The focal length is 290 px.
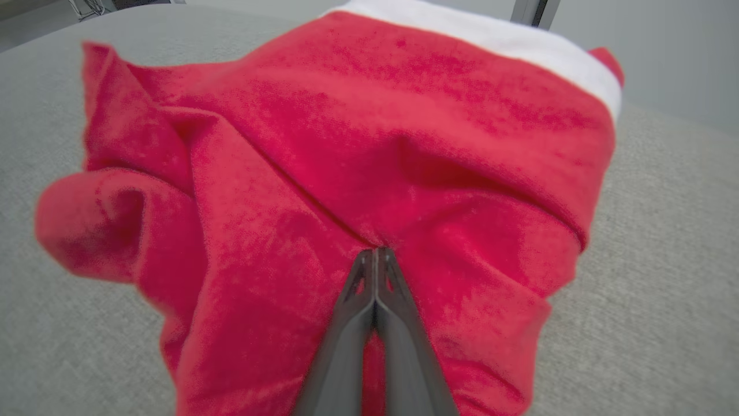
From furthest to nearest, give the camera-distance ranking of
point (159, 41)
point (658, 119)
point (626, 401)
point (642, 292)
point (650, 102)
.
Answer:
point (650, 102) > point (159, 41) > point (658, 119) > point (642, 292) > point (626, 401)

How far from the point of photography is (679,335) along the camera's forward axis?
9.6cm

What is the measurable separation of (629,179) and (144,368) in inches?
9.27

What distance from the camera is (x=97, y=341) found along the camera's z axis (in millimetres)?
102

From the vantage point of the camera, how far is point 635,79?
437mm

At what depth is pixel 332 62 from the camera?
9.9cm

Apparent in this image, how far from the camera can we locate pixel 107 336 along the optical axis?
102 millimetres

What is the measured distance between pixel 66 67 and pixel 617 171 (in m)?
0.50

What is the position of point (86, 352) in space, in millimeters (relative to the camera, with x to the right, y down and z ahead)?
(-104, 46, 100)

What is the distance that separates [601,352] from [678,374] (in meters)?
0.03

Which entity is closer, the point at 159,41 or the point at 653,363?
the point at 653,363

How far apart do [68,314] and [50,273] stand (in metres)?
0.03

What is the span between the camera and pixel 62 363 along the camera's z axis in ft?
0.32

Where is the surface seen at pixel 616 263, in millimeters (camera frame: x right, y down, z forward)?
(103, 14, 114)

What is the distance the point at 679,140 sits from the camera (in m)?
0.18

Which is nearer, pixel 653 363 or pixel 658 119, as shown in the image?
pixel 653 363

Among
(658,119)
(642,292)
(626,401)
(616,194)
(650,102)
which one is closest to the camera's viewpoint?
(626,401)

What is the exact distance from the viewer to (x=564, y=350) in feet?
0.31

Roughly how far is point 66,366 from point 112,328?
19mm

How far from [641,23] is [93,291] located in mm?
671

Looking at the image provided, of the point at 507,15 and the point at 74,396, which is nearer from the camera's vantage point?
the point at 74,396

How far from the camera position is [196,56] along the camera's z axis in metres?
0.28

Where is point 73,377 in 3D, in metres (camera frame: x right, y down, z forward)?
(-0.105, 0.053, 0.095)
